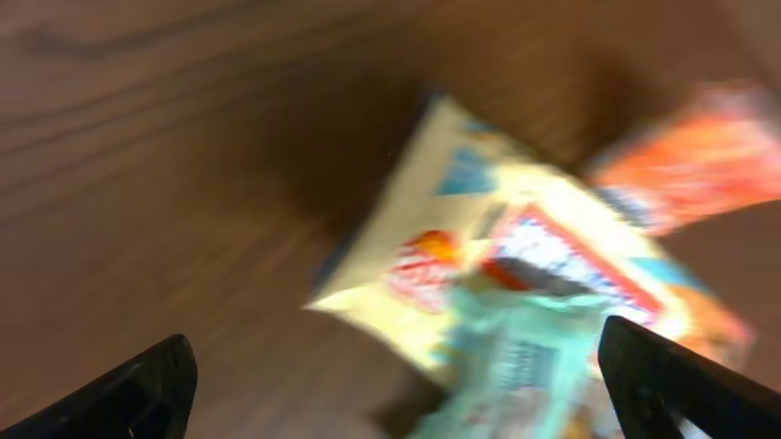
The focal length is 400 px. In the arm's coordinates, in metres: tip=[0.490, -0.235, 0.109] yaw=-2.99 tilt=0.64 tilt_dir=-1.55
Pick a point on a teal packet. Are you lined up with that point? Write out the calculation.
Teal packet: pixel (525, 354)
Where the gripper would land if lowered straight down: (367, 329)
Gap right in the image ~ 0.078 m
Gap up in the image ~ -0.012 m
Image right, in the arm's axes = (cos(yaw), sin(yaw)) = (cos(-2.99), sin(-2.99)) = (-0.989, -0.151)
Image up, in the arm's axes = (-sin(yaw), cos(yaw)) = (0.151, -0.989)
Move = gap right * image right + gap up * image up = 0.078 * (-0.989, -0.151) + (-0.012) * (0.151, -0.989) = (-0.079, 0.000) m
Target = tip + move = (0.490, -0.235) + (-0.079, 0.000) = (0.411, -0.235) m
Distance to move = sqrt((-0.079)**2 + 0.000**2) = 0.079 m
Lined up (within 0.02 m)? 0.079 >= 0.02, so no
